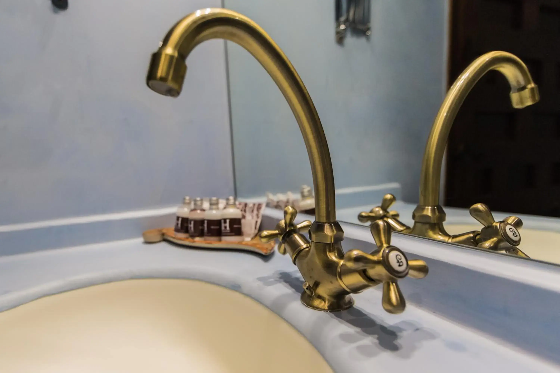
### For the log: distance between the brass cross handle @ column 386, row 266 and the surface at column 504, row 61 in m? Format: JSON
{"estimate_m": 0.282}

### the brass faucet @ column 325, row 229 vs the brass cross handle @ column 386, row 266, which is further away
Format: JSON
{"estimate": "brass faucet"}

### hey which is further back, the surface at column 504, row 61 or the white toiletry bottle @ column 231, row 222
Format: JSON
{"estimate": "white toiletry bottle @ column 231, row 222"}

